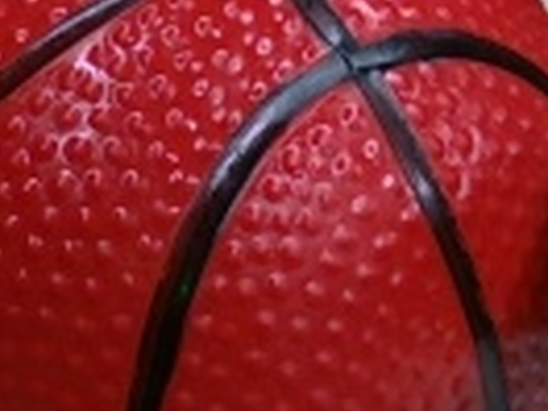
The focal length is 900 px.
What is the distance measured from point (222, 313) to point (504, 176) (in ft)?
0.11

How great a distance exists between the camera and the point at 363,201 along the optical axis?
8.6cm

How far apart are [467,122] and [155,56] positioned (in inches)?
1.24

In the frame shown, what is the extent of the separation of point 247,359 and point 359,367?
1.1 centimetres

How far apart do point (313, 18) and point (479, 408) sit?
0.04m

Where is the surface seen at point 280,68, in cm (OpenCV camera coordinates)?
(0.0, -1.3, 8.4)

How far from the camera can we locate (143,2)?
0.08 m

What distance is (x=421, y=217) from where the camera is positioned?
0.290 ft

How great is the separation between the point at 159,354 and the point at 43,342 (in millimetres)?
11

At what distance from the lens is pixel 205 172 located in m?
0.08

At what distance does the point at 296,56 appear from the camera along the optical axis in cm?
8.4

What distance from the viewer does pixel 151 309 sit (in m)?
0.08

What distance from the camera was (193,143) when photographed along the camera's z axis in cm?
8.1

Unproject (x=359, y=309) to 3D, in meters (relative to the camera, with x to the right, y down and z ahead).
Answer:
(0.007, 0.009, 0.086)

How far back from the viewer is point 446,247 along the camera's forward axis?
90mm

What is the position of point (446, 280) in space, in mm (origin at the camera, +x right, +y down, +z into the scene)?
(16, 7, 90)

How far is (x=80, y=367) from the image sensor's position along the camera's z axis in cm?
8.2
